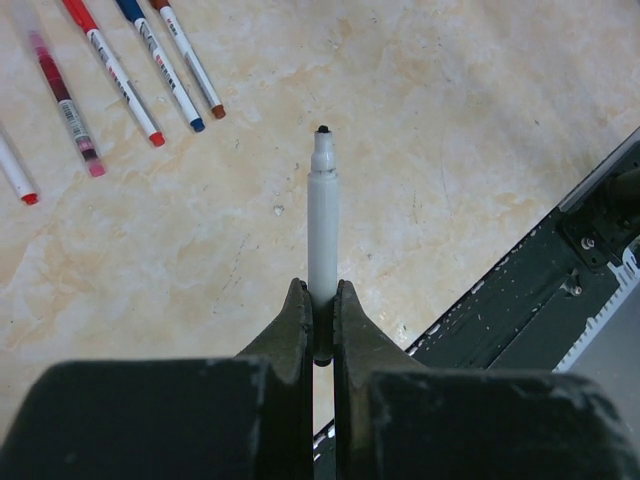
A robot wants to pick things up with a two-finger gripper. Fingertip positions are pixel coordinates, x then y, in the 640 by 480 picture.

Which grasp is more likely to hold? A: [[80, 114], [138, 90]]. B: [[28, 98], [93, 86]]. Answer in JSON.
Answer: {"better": "B", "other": "finger_hits_object"}

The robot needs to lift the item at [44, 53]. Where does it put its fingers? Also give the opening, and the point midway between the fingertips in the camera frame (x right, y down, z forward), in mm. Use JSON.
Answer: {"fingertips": [[46, 116], [91, 104]], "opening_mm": 32, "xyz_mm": [-191, -97, 289]}

